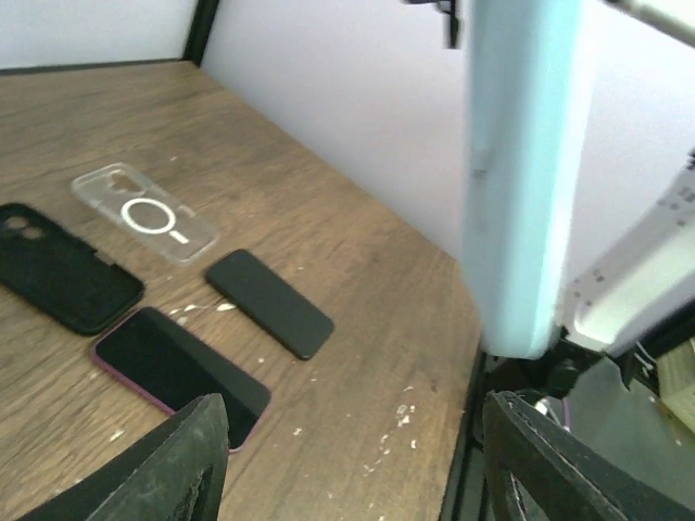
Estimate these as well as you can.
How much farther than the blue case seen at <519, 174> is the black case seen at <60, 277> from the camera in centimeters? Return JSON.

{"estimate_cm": 28.3}

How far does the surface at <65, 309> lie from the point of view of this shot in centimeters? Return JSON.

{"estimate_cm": 35.5}

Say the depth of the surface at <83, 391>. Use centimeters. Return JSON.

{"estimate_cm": 32.4}

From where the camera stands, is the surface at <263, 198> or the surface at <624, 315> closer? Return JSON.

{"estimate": "surface at <624, 315>"}

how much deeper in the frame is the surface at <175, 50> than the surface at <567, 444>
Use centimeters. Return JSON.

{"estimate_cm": 74.9}

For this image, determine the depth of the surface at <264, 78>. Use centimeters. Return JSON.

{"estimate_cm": 82.2}

